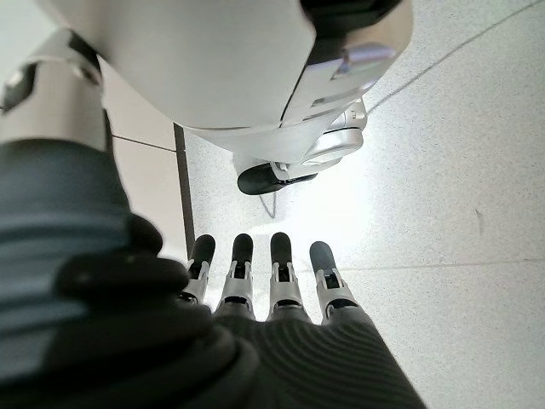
camera range to the spot at pixel x=484, y=349: 563 millimeters
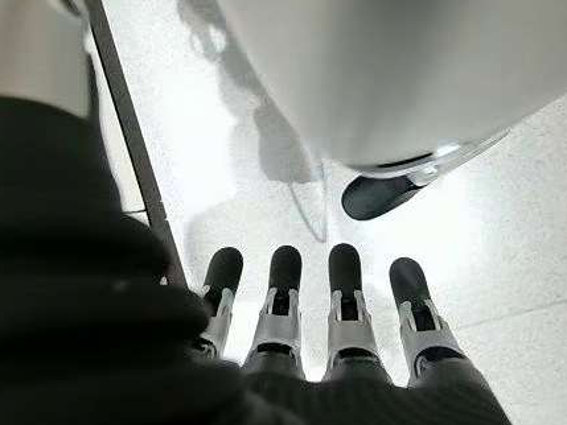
camera range to the spot at pixel x=193, y=37: 650 millimeters
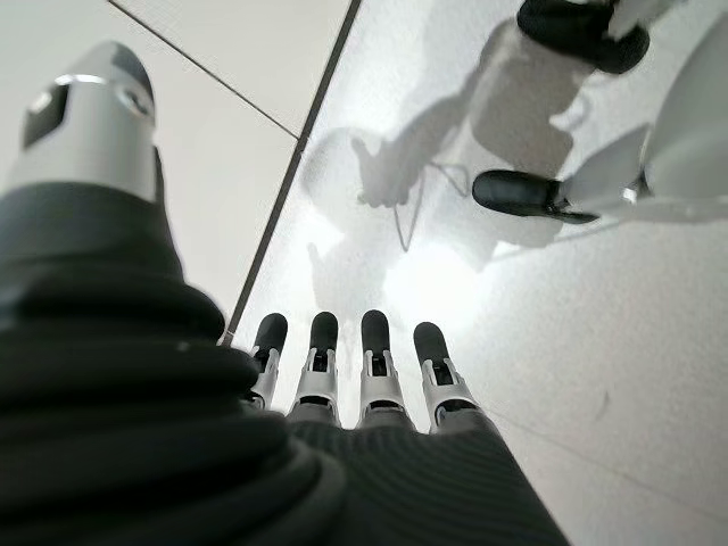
camera range to the spot at pixel x=190, y=174: 370 millimeters
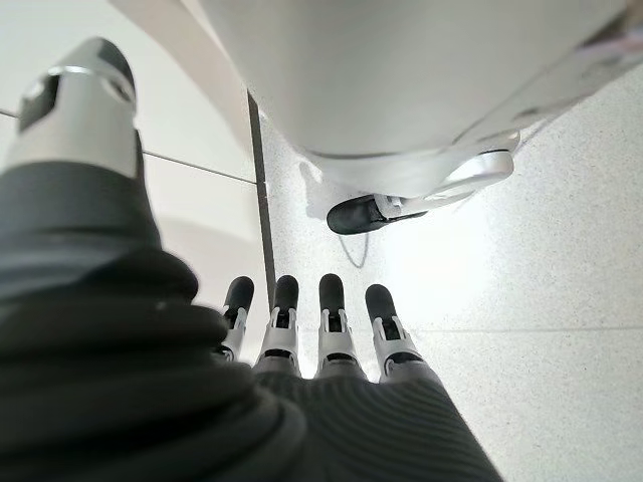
camera range to the spot at pixel x=376, y=234: 593 millimeters
